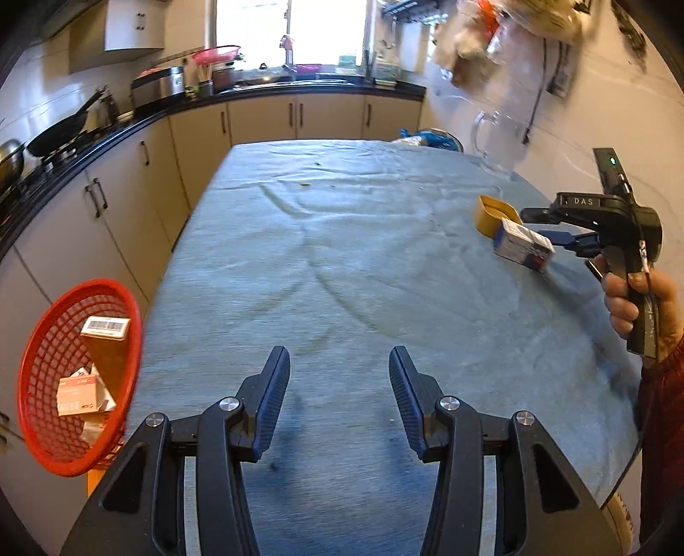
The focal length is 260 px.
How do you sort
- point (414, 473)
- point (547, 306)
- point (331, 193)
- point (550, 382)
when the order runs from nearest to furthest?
point (414, 473) < point (550, 382) < point (547, 306) < point (331, 193)

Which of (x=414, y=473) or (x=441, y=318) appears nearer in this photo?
(x=414, y=473)

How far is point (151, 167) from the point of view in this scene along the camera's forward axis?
3.052 ft

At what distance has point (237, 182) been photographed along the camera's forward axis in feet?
1.14

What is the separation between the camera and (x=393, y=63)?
125.8 cm

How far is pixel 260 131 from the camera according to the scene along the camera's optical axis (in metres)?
1.20

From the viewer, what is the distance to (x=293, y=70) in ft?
4.15

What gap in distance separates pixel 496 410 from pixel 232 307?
21.4cm

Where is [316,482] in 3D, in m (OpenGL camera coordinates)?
(-0.013, -0.109, -0.115)

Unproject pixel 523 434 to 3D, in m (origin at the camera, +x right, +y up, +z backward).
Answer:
(0.055, -0.045, -0.055)

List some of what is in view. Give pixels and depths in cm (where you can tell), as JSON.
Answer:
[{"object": "carton", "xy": [523, 245], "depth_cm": 25.5}, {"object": "red mesh basket", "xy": [51, 432]}]

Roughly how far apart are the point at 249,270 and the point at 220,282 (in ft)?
0.10

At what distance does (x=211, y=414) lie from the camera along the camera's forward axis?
0.223 ft

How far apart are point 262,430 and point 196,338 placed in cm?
13.1

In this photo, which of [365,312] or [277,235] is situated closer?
[365,312]

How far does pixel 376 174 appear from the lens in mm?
395

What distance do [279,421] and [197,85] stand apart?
168.7 cm

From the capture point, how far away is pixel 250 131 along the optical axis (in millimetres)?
1192
